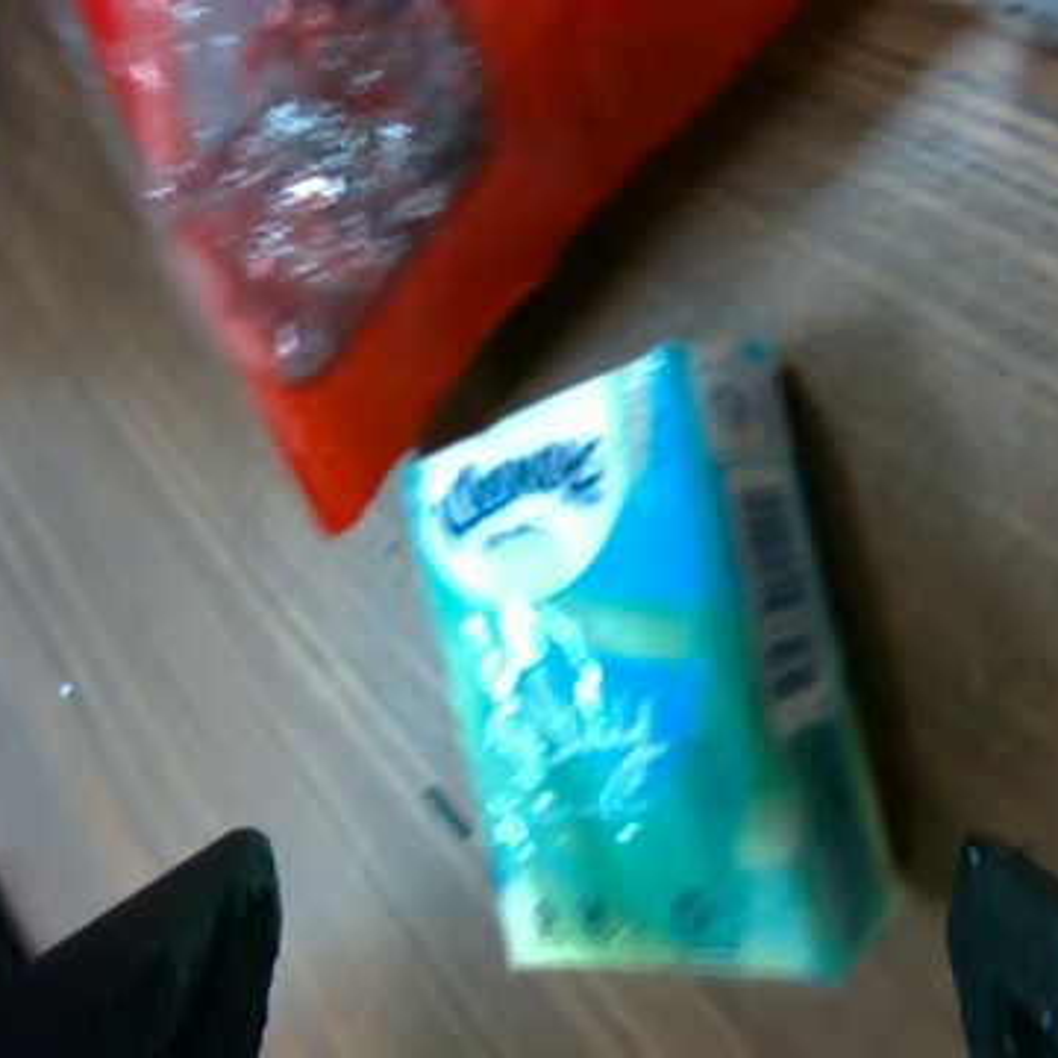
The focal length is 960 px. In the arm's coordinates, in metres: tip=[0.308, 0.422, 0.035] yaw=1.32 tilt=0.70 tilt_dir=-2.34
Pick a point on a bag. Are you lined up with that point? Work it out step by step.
Bag: pixel (383, 142)
Spot straight below the gripper: (692, 827)
Offset right in the picture ≈ -0.036 m
Offset up in the picture ≈ 0.077 m
Picture right, in the arm's axes = (cos(yaw), sin(yaw)) = (cos(1.32), sin(1.32)) = (0.248, 0.969)
Picture up, in the arm's axes = (-sin(yaw), cos(yaw)) = (-0.969, 0.248)
Move = offset right × picture right + offset up × picture up = -0.036 × (0.248, 0.969) + 0.077 × (-0.969, 0.248) = (-0.084, -0.016) m
New position = tip + move = (0.308, 0.422) + (-0.084, -0.016) = (0.224, 0.406) m
Length of the move = √((-0.084)² + (-0.016)²) = 0.086 m
Lined up (within 0.02 m)? 0.086 ≥ 0.02, so no
